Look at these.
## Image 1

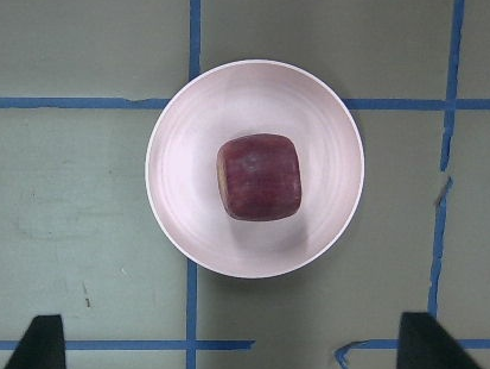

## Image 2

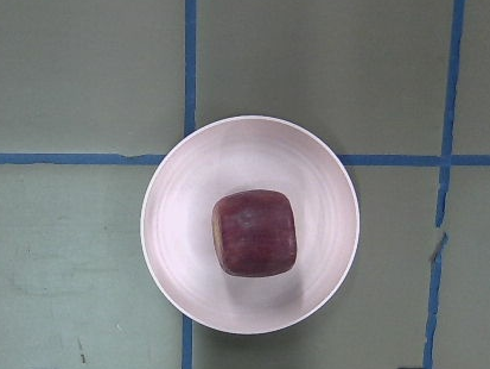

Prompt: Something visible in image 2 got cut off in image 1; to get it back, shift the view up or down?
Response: up

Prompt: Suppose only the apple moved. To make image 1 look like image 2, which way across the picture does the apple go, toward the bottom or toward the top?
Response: toward the bottom

